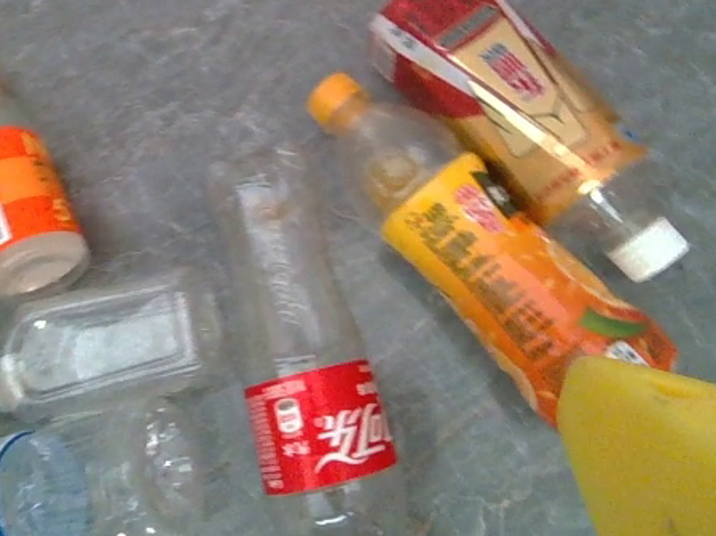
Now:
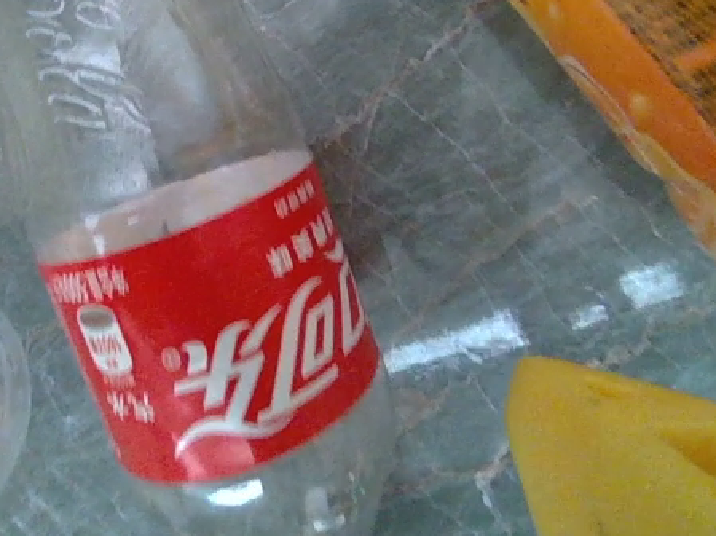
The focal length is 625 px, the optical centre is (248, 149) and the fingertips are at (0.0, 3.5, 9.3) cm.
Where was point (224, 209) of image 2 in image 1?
[341, 363]
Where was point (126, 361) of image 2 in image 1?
[298, 423]
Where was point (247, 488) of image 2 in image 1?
[350, 490]
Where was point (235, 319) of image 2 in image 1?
[344, 408]
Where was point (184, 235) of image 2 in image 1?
[326, 369]
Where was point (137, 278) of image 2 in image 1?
[309, 384]
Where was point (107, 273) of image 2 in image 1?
[296, 382]
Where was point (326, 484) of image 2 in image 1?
[383, 499]
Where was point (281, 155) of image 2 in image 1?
[360, 350]
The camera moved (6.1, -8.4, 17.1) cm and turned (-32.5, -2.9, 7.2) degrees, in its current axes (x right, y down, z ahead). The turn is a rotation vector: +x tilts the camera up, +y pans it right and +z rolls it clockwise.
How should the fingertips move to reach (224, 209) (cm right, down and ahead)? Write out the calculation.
Same point in image 1: (341, 363)
Lens distortion: small
Corrected for the turn = (341, 363) rotated by (32.5, 2.9, -7.2) degrees = (375, -16)
Shift in y = -16 − 209 = -225 px
Pixels from centre = -16 − 149 = -165 px
Depth = (focal length × move down − pixels from centre × move ahead) / shift = (625 × (-8.4) − (-165) × 17.1) / (-225) = (-5250 − (-2821.5)) / (-225) = -2428.5 / (-225) = 10.8 cm
Right of the camera = (x − centre x) × depth / focal length = (224 − 248) × 10.8 / 625 = -0.4 cm
Down from the camera = (y − centre y) × depth / focal length = (209 − 149) × 10.8 / 625 = 1.0 cm
From the fingertips = (right, down, depth) − fingertips = (-0.4, 1.0, 10.8) − (0.0, 3.5, 9.3) = (-0.4, -2.5, 1.5) cm
If I closed now, would that point be between the fingertips? no
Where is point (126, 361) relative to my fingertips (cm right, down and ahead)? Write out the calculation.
Same point in image 1: (298, 423)
Lens distortion: small
Corrected for the turn = (298, 423) rotated by (32.5, 2.9, -7.2) degrees = (336, 43)
Shift in y = 43 − 361 = -318 px
Pixels from centre = 43 − 149 = -106 px
Depth = (focal length × move down − pixels from centre × move ahead) / shift = (625 × (-8.4) − (-106) × 17.1) / (-318) = (-5250 − (-1812.6)) / (-318) = -3437.4 / (-318) = 10.8 cm
Right of the camera = (x − centre x) × depth / focal length = (126 − 248) × 10.8 / 625 = -2.1 cm
Down from the camera = (y − centre y) × depth / focal length = (361 − 149) × 10.8 / 625 = 3.7 cm
From the fingertips = (right, down, depth) − fingertips = (-2.1, 3.7, 10.8) − (0.0, 3.5, 9.3) = (-2.1, 0.2, 1.5) cm
If I closed now, would that point be between the fingertips? maybe
